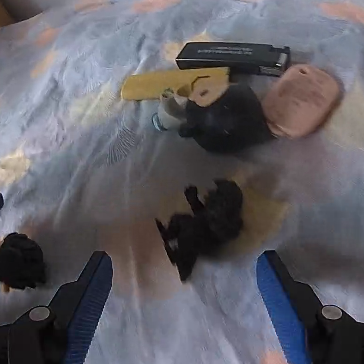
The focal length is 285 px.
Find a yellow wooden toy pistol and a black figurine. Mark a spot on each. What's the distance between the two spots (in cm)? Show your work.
Yellow wooden toy pistol: at (173, 84), depth: about 18.6 cm
Black figurine: at (205, 225), depth: about 12.9 cm
Gap in the image plane: about 8.8 cm
Depth gap = 18.6 - 12.9 = 5.7 cm
Distance = sqrt(gap in the image plane^2 + depth gap^2) = sqrt(8.8^2 + 5.7^2) = 10.5 cm
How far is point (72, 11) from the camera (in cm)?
30.9
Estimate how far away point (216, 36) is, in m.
0.219
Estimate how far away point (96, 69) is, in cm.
23.8
